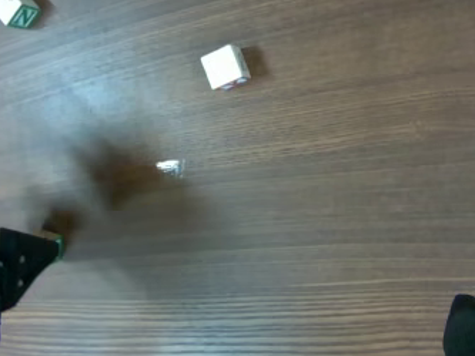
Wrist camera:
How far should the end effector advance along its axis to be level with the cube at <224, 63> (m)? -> Approx. 0.326m.
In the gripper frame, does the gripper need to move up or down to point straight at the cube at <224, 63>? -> Down.
